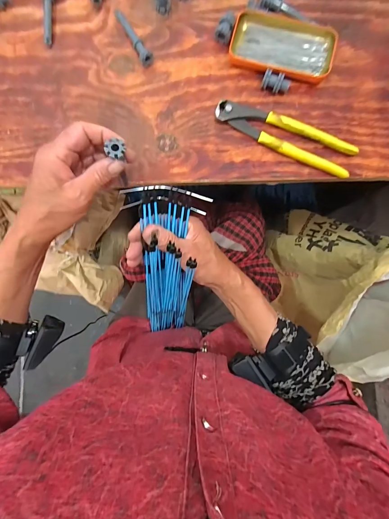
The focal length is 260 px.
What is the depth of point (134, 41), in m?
0.373
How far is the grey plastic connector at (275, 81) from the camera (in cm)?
37.4
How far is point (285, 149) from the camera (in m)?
0.359
